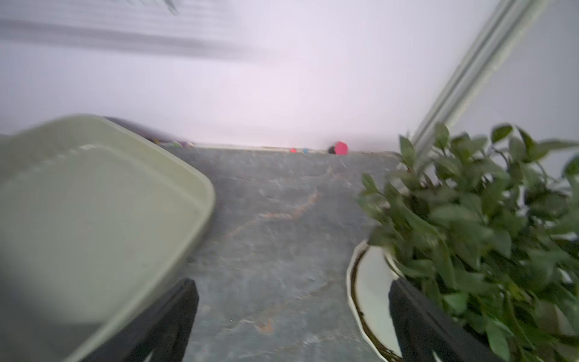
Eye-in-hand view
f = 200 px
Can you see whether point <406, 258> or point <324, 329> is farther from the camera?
Point <324, 329> lies farther out.
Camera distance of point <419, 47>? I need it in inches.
It's roughly 12.9 inches from the lens.
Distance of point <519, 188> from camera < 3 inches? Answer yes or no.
No
